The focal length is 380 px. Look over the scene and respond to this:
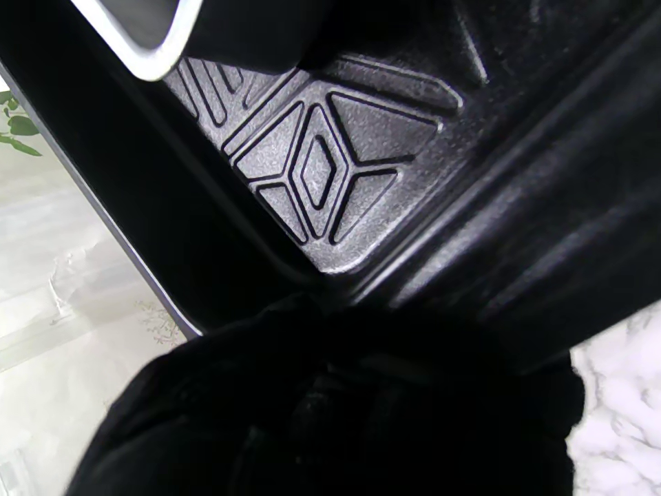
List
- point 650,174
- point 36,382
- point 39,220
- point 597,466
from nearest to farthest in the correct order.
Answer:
point 650,174 < point 597,466 < point 36,382 < point 39,220

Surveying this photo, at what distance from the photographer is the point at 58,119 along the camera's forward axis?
0.20 m

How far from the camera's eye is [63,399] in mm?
502

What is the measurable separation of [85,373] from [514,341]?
62.5 centimetres

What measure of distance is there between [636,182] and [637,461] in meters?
0.36

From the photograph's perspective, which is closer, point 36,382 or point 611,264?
point 611,264

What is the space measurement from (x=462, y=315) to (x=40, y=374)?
25.12 inches

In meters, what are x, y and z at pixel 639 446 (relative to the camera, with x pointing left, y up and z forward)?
(-0.246, -0.159, 0.316)

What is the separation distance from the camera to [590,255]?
0.285 feet

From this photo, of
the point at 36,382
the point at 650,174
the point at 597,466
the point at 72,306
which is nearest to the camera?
the point at 650,174

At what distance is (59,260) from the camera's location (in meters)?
0.61

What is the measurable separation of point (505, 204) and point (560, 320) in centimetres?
3.0

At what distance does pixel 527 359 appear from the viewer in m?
0.10

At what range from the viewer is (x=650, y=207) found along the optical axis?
3.13 inches

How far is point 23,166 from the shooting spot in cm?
68.8

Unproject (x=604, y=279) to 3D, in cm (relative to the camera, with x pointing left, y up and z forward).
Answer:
(-5.9, -0.7, 8.7)

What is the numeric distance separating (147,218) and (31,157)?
2.455 ft

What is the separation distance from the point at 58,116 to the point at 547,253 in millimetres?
240

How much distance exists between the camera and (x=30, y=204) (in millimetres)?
645

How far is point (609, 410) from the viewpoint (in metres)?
0.32

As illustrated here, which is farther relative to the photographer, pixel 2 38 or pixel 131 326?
pixel 131 326

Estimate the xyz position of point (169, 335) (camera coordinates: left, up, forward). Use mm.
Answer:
(277, -150, 617)

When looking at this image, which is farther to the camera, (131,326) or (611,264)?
(131,326)
